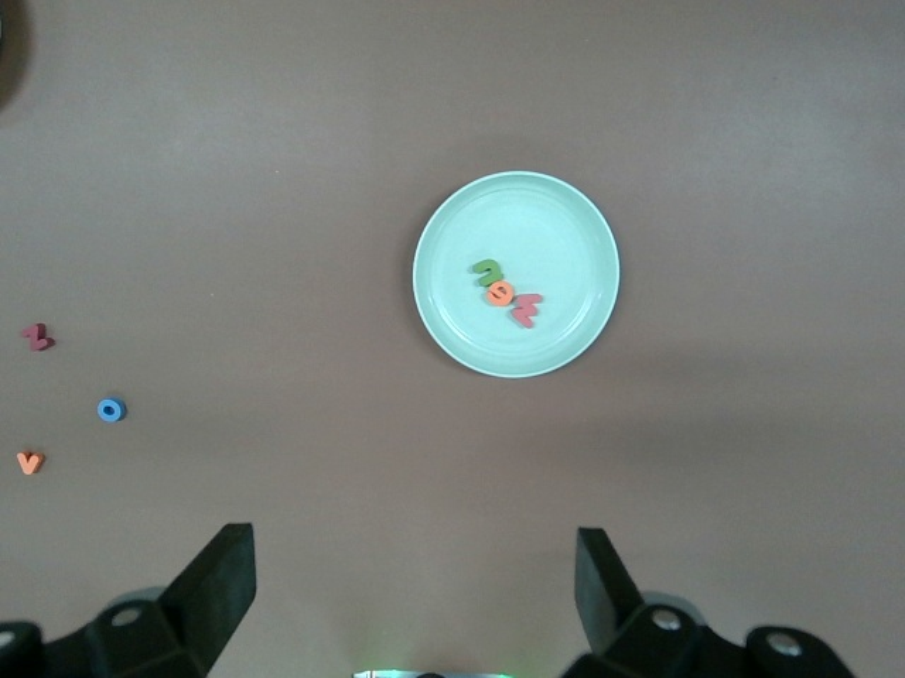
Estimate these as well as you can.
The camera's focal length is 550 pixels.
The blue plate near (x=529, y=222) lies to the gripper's right.
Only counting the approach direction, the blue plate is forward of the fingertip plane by 39 centimetres.
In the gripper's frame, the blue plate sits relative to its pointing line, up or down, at 13 centimetres up.
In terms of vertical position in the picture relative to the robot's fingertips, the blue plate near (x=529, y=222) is further up.
